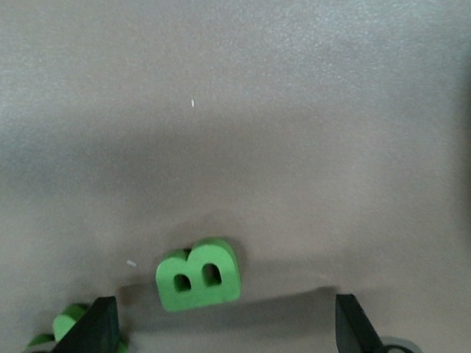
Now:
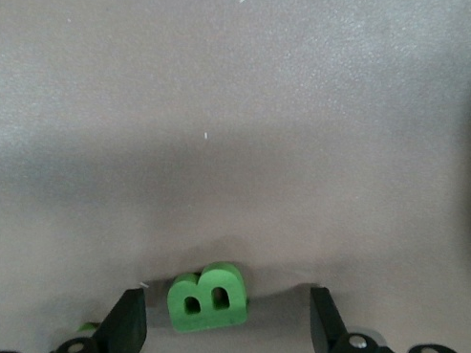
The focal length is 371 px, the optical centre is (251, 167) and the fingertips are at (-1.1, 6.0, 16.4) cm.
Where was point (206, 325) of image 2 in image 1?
[197, 303]
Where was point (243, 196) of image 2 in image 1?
[235, 177]
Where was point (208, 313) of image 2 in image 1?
[199, 290]
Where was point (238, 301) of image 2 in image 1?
[230, 278]
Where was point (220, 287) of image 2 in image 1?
[211, 263]
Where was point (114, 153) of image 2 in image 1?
[95, 124]
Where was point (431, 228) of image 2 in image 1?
[435, 215]
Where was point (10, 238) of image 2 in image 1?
out of view
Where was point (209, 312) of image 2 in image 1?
[200, 289]
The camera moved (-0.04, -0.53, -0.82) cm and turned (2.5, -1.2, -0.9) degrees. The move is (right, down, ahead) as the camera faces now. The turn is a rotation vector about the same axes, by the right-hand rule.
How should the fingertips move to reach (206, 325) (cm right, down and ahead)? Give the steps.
Same point in image 1: (197, 303)
Lens distortion: small
Without the rotation = (197, 303) rotated by (-2.5, 1.2, 0.9) degrees = (202, 320)
Parallax in y = 320 - 325 = -5 px, too small to triangulate
Depth by eye ≈ 14.8 cm
Right of the camera = (x - centre x) · depth / focal length = (206 - 251) · 14.8 / 371 = -1.8 cm
Down from the camera = (y - centre y) · depth / focal length = (325 - 167) · 14.8 / 371 = 6.3 cm
From the fingertips = (right, down, depth) - fingertips = (-1.8, 6.3, 14.8) - (-1.1, 6.0, 16.4) = (-0.7, 0.3, -1.6) cm
If I closed now, would that point be between the fingertips? yes
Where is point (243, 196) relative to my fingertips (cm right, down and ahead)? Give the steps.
Same point in image 1: (235, 177)
Lens distortion: small
Without the rotation = (235, 177) rotated by (-2.5, 1.2, 0.9) degrees = (242, 193)
Parallax in y = 193 - 196 = -3 px, too small to triangulate
Depth by eye ≈ 14.8 cm
Right of the camera = (x - centre x) · depth / focal length = (243 - 251) · 14.8 / 371 = -0.3 cm
Down from the camera = (y - centre y) · depth / focal length = (196 - 167) · 14.8 / 371 = 1.2 cm
From the fingertips = (right, down, depth) - fingertips = (-0.3, 1.2, 14.8) - (-1.1, 6.0, 16.4) = (0.8, -4.8, -1.6) cm
If I closed now, would that point be between the fingertips? no
